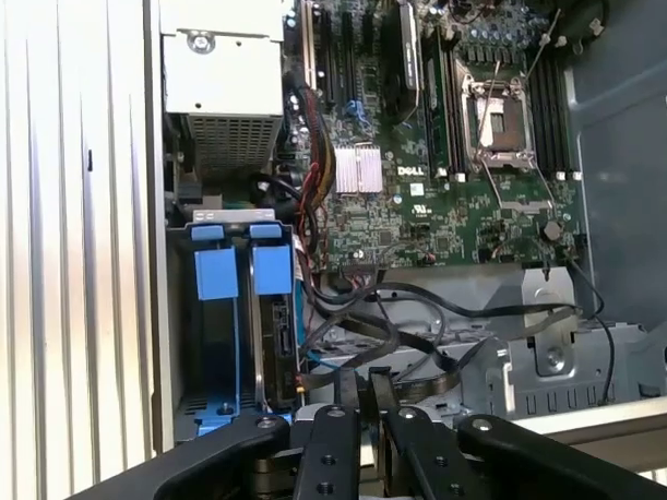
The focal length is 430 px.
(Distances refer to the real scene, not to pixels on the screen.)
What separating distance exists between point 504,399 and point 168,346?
19.7 centimetres

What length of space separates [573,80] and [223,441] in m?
0.526

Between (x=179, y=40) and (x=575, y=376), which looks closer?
(x=179, y=40)

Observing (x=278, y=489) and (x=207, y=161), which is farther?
(x=207, y=161)

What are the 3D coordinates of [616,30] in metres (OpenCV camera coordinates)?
(0.277, -0.215, 0.425)

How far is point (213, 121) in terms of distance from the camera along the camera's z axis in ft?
0.781

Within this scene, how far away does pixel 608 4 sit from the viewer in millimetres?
431

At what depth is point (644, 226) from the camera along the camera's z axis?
403 millimetres

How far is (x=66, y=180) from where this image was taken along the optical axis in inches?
14.28

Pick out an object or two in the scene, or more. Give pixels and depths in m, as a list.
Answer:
- dark flat disk [276, 347]: 0.238 m

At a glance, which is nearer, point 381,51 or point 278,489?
point 278,489

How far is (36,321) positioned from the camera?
1.129 ft

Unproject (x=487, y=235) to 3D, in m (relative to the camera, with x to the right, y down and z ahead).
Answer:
(0.151, -0.014, 0.426)

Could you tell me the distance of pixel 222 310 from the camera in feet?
1.205

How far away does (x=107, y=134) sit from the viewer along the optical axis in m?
0.376

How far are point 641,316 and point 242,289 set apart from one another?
1.251 ft

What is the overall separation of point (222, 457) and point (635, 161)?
463mm

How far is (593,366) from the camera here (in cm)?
35.0
